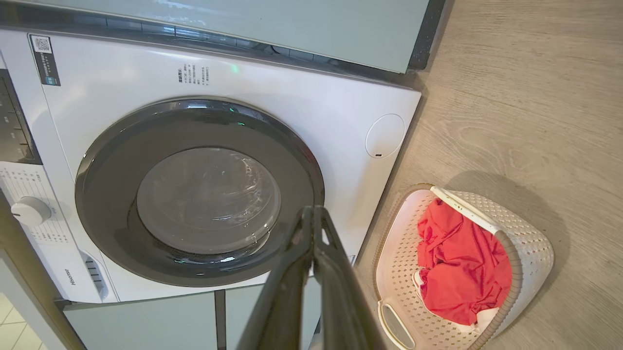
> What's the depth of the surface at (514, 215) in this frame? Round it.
15 in
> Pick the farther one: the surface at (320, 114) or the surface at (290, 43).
The surface at (320, 114)
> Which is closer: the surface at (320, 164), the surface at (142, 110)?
The surface at (142, 110)
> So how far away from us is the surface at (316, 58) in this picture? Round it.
19 in
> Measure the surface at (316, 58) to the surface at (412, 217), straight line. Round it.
14 in
